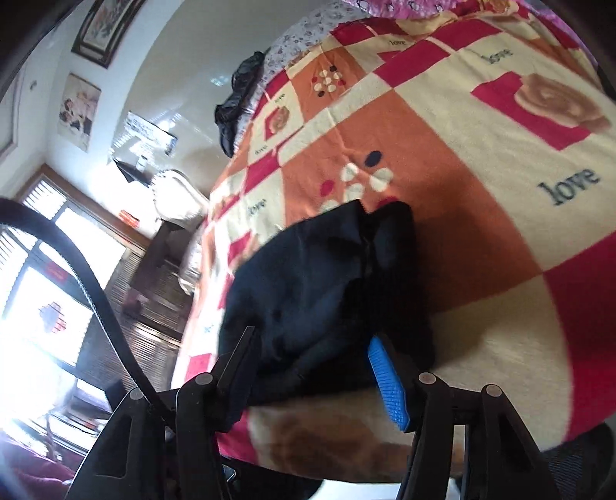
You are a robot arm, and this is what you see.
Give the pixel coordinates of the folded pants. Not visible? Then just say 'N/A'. (x=327, y=292)
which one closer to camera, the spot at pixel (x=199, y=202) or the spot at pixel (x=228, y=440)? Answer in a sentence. The spot at pixel (x=228, y=440) is nearer the lens.
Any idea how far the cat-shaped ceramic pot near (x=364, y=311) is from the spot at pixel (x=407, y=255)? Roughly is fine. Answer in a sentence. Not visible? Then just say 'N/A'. N/A
